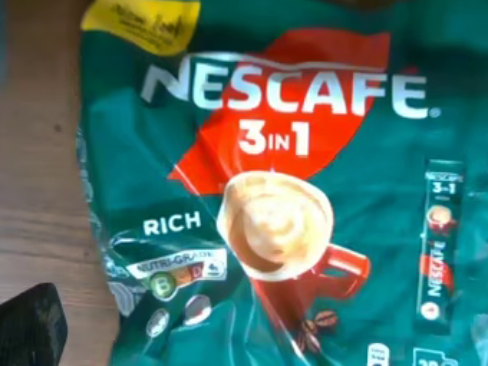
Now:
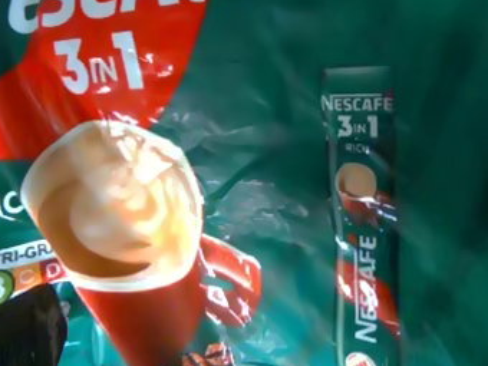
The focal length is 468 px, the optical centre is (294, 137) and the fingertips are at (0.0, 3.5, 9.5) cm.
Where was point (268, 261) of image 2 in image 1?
[374, 257]
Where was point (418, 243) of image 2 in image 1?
[466, 244]
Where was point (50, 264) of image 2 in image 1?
[195, 267]
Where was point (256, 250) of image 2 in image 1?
[366, 251]
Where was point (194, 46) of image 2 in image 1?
[351, 138]
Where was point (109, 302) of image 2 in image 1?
[267, 287]
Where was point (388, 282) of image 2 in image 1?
[449, 264]
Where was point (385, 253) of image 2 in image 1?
[449, 250]
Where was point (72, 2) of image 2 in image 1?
[258, 97]
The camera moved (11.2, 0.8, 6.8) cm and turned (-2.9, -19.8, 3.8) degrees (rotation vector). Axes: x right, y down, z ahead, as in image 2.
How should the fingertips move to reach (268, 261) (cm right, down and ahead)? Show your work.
In image 1: (374, 257)
Lens distortion: small
Corrected for the turn = (374, 257) rotated by (2.9, 19.8, -3.8) degrees = (565, 234)
Disparity in x = 565 − 268 = 297 px
Pixels from centre = 565 − 294 = 271 px
Depth = (focal length × move right − pixels from centre × move ahead) / disparity = (468 × 11.2 − 271 × 6.8) / 297 = (5241.6 − 1842.8) / 297 = 3398.8 / 297 = 11.4 cm
Right of the camera = (x − centre x) × depth / focal length = (268 − 294) × 11.4 / 468 = -0.6 cm
Down from the camera = (y − centre y) × depth / focal length = (261 − 137) × 11.4 / 468 = 3.0 cm
Offset = (right, down, depth) − fingertips = (-0.6, 3.0, 11.4) − (0.0, 3.5, 9.5) = (-0.6, -0.5, 1.9) cm
Between the fingers? no
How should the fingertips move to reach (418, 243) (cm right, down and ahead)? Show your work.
In image 1: (466, 244)
Lens distortion: small
Corrected for the turn = (466, 244) rotated by (2.9, 19.8, -3.8) degrees = (691, 220)
Disparity in x = 691 − 418 = 273 px
Pixels from centre = 691 − 294 = 397 px
Depth = (focal length × move right − pixels from centre × move ahead) / disparity = (468 × 11.2 − 397 × 6.8) / 273 = (5241.6 − 2699.6) / 273 = 2542 / 273 = 9.3 cm
Right of the camera = (x − centre x) × depth / focal length = (418 − 294) × 9.3 / 468 = 2.5 cm
Down from the camera = (y − centre y) × depth / focal length = (243 − 137) × 9.3 / 468 = 2.1 cm
Offset = (right, down, depth) − fingertips = (2.5, 2.1, 9.3) − (0.0, 3.5, 9.5) = (2.5, -1.4, -0.2) cm
Between the fingers? maybe
